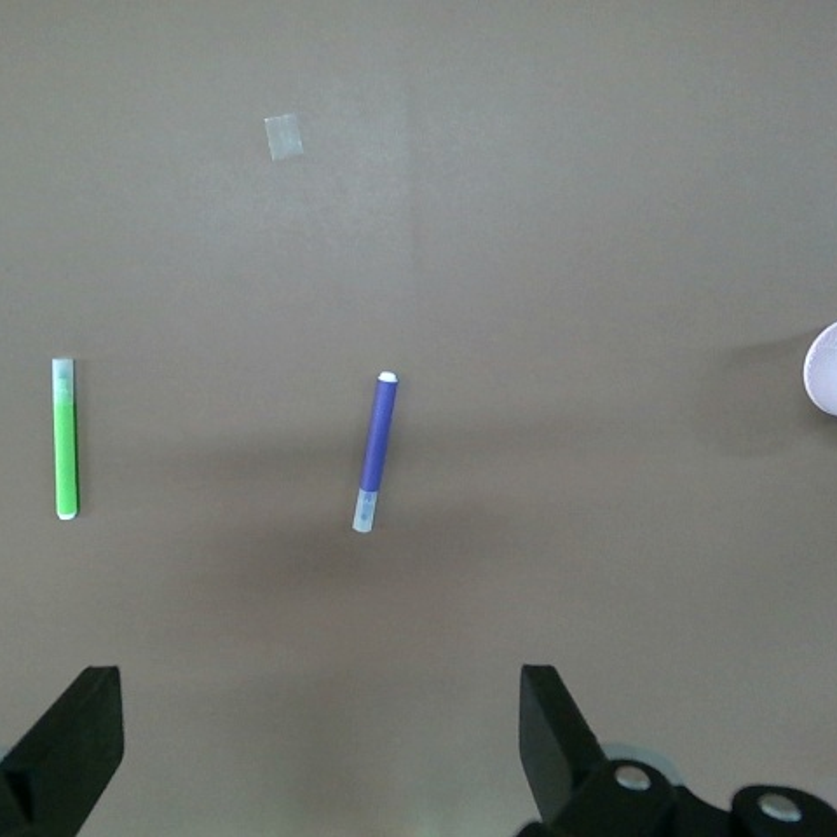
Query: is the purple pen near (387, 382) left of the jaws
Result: No
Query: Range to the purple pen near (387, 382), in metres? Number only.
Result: 0.529
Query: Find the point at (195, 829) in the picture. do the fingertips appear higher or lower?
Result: Higher
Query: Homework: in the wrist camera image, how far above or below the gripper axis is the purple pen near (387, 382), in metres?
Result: 0.064 up
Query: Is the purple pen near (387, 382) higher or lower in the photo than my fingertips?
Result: Higher
